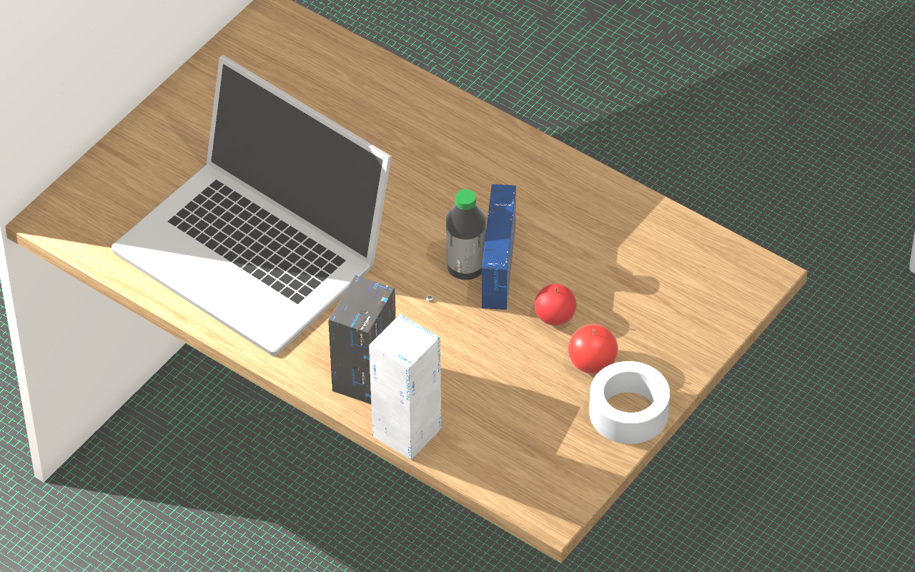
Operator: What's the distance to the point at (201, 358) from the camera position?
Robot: 18.3 feet
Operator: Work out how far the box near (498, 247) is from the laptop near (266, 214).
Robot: 1.3 feet
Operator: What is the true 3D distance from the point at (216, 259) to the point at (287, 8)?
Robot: 1.8 feet
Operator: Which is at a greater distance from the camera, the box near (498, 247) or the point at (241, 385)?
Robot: the point at (241, 385)
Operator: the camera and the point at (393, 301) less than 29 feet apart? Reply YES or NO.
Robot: YES
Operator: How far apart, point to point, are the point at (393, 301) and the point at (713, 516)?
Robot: 3.1 feet
